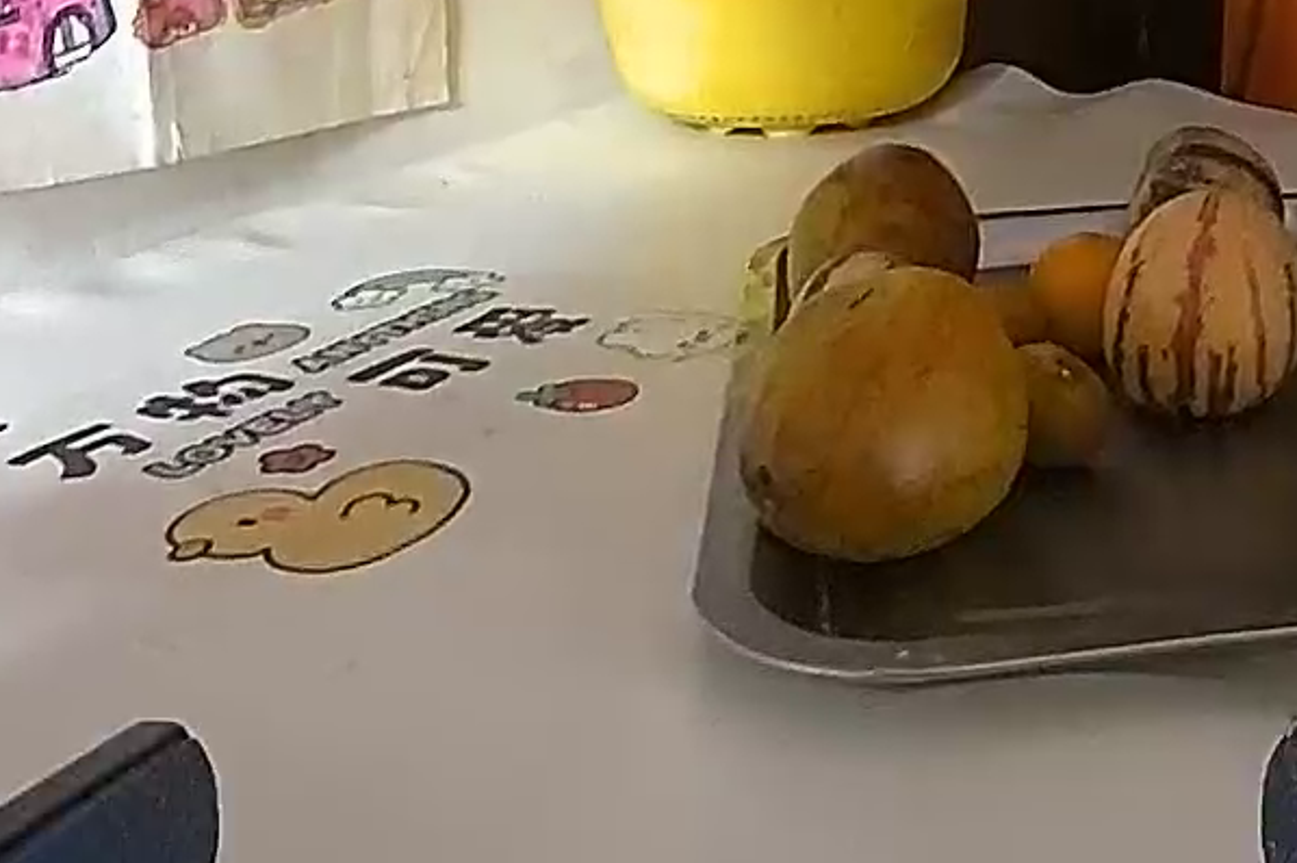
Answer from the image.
[request] To make the large yellow-brown fruit at column 894, row 404 bump the striped melon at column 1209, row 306 by a sideways shove, should the shove go rightward or leftward, as the camera sees it?
[reply] Rightward.
[request] From the camera, which is not to the right of the other, the striped melon or the large yellow-brown fruit at column 894, row 404?
[reply] The large yellow-brown fruit.
[request] Someone directly behind the camera, looking where it looks, wants to face the metal tray at column 1196, row 541. Should they turn right or left?
[reply] Right.
